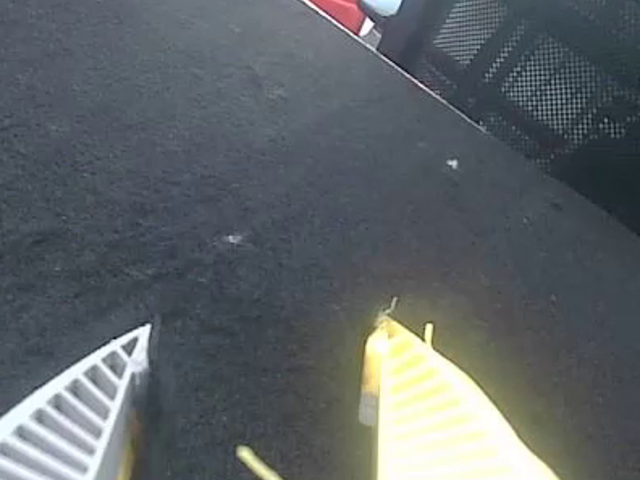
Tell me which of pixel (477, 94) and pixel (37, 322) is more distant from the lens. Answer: pixel (477, 94)
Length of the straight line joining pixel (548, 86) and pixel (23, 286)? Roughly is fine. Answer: 450 mm
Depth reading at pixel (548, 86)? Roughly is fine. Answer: 571 mm
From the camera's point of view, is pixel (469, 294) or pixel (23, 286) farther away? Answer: pixel (469, 294)
